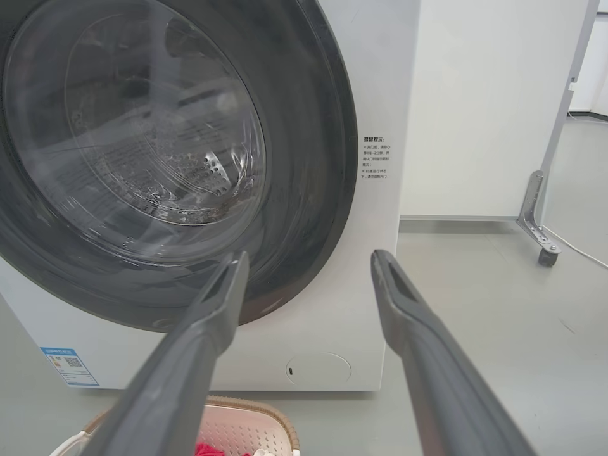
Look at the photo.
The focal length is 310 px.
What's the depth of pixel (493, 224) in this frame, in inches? around 43.8 inches
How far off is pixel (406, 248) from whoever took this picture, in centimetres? around 107.8 centimetres
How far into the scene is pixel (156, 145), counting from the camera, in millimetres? around 409 millimetres
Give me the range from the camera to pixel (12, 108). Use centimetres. around 37.0 centimetres
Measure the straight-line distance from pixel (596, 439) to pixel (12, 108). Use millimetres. around 965 millimetres
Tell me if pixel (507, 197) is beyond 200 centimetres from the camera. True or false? false
